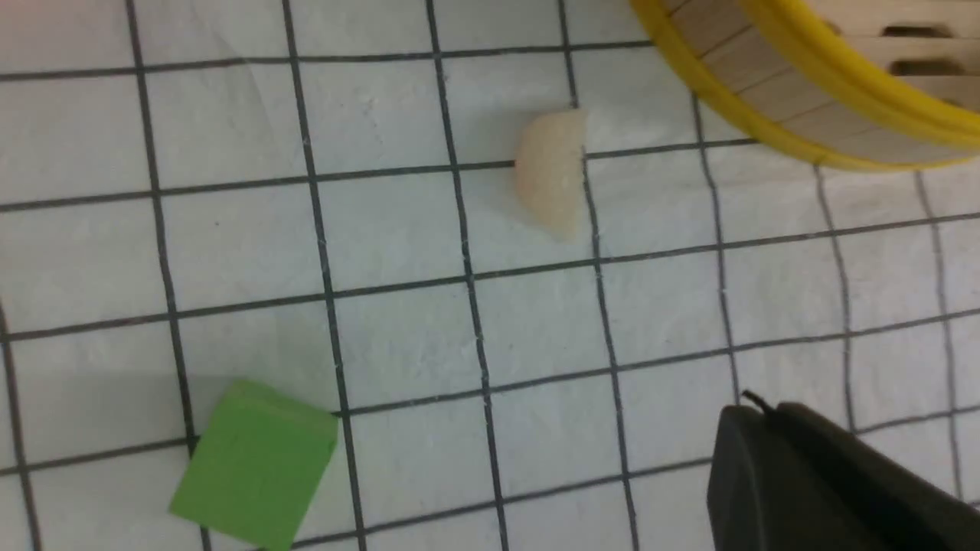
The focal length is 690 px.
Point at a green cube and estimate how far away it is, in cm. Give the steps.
Location: (266, 445)
Edges: (200, 441), (314, 491)
Size in the image = √((314 − 200)² + (491 − 441)²) = 124 px
Physical size ≈ 3.5 cm
Distance from the camera = focal length × physical size ÷ size in the image = 690 × 3.5 ÷ 124 = 19.5 cm
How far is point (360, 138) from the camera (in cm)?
24.0
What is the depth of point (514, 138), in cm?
25.2
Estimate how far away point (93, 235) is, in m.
0.221
